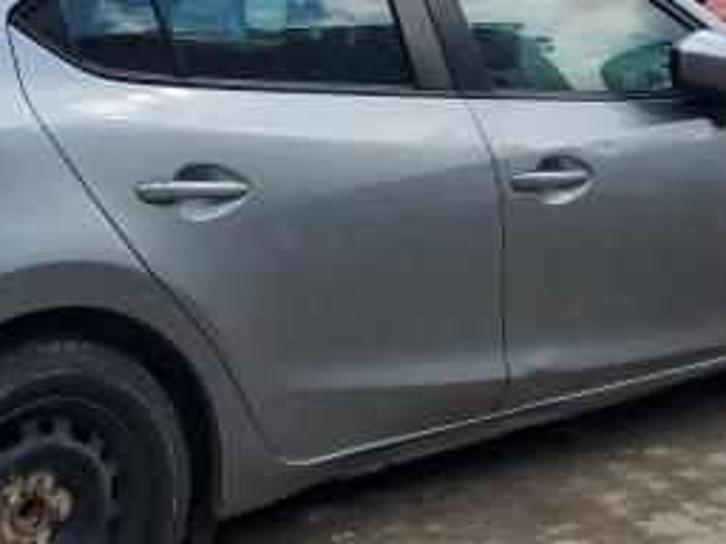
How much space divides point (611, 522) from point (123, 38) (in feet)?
5.47

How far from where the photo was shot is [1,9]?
105 inches

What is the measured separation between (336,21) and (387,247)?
1.71 ft

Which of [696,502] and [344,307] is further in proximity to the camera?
[696,502]

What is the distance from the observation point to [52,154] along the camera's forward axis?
2.59 metres

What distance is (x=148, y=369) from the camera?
9.32ft

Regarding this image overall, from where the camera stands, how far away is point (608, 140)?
3.56 metres

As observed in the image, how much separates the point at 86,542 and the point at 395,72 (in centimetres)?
123

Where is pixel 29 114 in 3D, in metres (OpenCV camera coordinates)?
(-0.61, -0.29, 2.59)

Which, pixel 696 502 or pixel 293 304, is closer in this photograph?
pixel 293 304

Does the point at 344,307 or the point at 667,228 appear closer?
the point at 344,307

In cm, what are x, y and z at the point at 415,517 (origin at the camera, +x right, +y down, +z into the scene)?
(12, 59, 350)

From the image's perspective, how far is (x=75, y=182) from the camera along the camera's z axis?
8.56 ft

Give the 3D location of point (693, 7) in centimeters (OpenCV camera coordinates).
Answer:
(89, -72, 395)

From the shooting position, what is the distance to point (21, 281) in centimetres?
251

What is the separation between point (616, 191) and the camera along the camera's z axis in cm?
355

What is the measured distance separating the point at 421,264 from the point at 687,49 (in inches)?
40.7

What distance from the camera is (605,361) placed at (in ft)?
12.0

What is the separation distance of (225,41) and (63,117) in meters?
0.47

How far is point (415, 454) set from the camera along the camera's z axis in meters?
3.38

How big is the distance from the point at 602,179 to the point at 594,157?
59 mm
